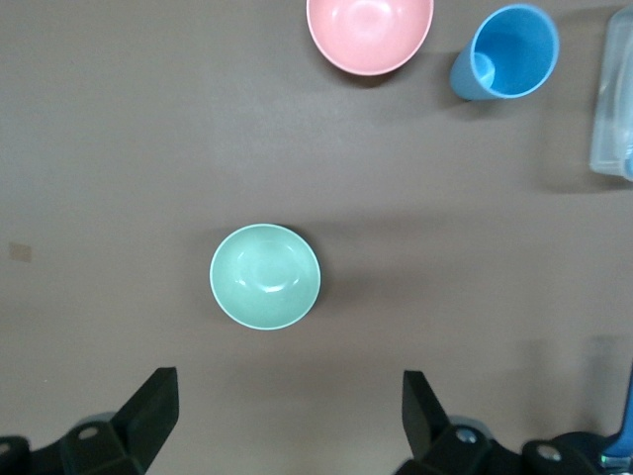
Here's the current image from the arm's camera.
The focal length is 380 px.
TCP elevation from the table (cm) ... 35.1
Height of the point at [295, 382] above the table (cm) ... 0.0
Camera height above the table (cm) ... 49.9
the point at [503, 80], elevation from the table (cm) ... 2.5
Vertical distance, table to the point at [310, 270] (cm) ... 1.7
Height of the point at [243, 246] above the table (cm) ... 1.9
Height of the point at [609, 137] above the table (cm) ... 1.6
